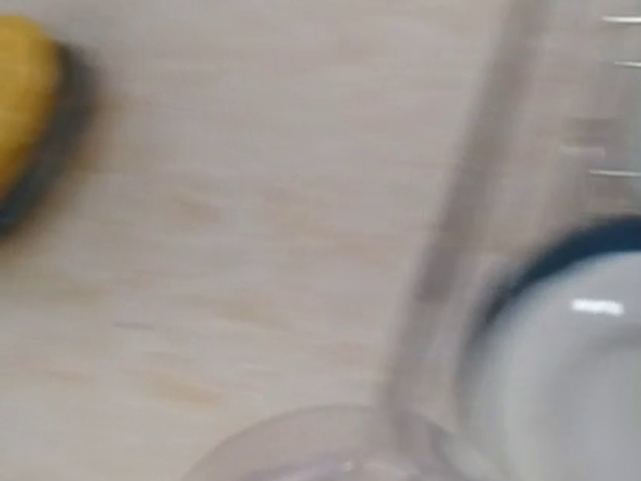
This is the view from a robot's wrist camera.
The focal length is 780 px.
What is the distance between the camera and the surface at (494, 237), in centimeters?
37.3 cm.
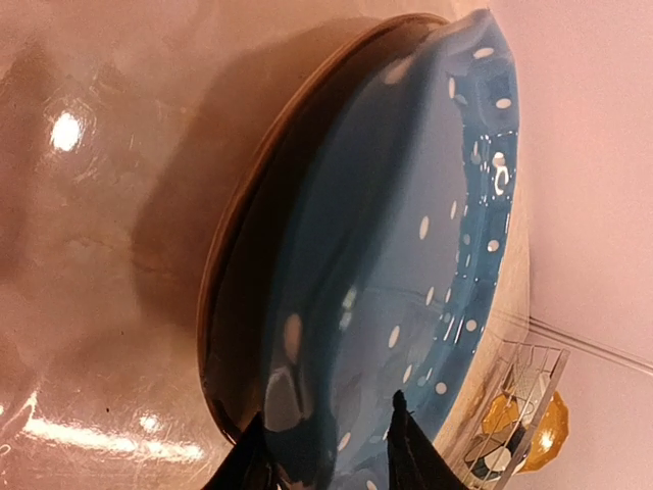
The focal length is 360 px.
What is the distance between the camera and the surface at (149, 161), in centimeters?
8.1 cm.
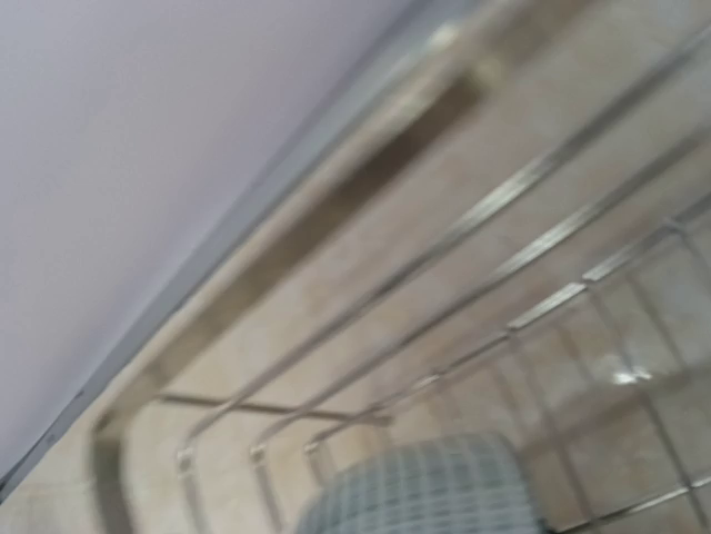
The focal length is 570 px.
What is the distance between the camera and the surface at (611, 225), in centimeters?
17.4 cm.
